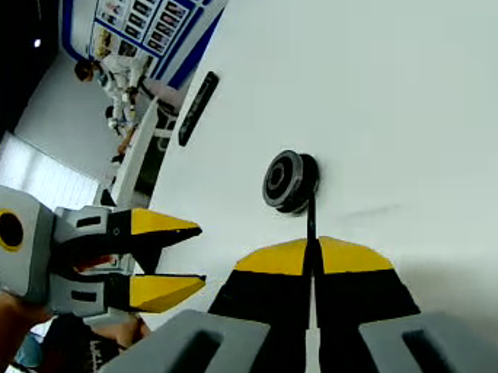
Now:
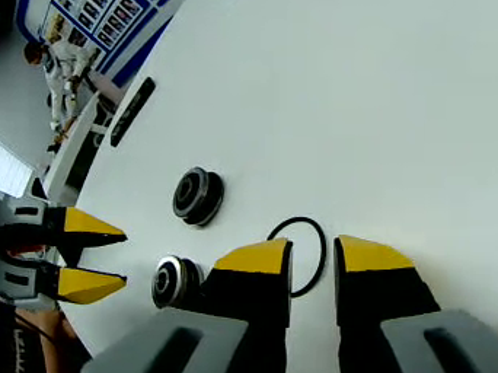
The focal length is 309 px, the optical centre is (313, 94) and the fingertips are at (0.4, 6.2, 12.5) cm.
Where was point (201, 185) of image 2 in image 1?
[295, 169]
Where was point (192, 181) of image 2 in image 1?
[285, 166]
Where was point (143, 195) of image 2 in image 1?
[225, 189]
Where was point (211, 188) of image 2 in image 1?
[307, 171]
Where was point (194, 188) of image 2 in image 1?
[287, 173]
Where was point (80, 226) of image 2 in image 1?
[149, 227]
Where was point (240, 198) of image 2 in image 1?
[339, 180]
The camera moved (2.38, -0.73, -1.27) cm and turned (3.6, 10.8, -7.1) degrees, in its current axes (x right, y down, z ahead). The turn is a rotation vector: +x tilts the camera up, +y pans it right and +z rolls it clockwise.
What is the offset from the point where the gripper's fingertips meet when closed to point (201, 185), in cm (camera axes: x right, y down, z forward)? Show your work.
In image 1: (295, 169)
Lens distortion: too large to triangulate
Estimated depth ≈ 20.1 cm
Right of the camera ≈ -7.9 cm
Down from the camera ≈ 6.5 cm
Offset = (right, down, depth) - fingertips = (-7.9, 6.5, 20.1) - (0.4, 6.2, 12.5) = (-8.3, 0.3, 7.6) cm
Between the fingers? no
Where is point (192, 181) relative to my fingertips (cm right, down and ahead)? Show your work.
In image 1: (285, 166)
Lens distortion: too large to triangulate
Estimated depth ≈ 20.8 cm
Right of the camera ≈ -8.8 cm
Down from the camera ≈ 6.4 cm
Offset = (right, down, depth) - fingertips = (-8.8, 6.4, 20.8) - (0.4, 6.2, 12.5) = (-9.2, 0.2, 8.3) cm
Between the fingers? no
